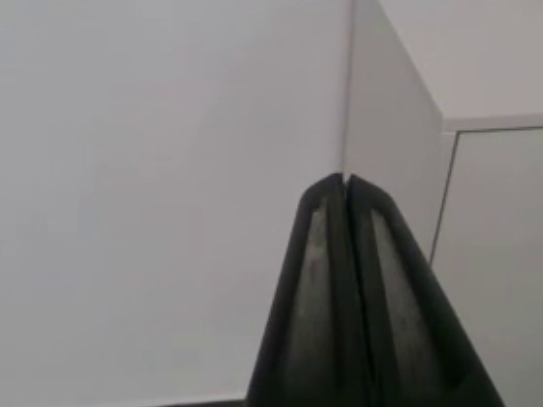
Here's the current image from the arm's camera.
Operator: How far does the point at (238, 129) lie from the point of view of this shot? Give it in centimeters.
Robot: 61.6 cm.
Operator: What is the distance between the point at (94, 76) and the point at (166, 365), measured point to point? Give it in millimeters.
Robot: 421 mm.
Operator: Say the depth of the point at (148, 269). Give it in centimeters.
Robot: 72.5 cm.
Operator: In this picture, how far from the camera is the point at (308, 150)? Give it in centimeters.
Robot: 63.7 cm.
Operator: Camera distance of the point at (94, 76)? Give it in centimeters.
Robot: 56.9 cm.
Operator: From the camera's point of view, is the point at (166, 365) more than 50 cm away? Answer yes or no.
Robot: Yes.
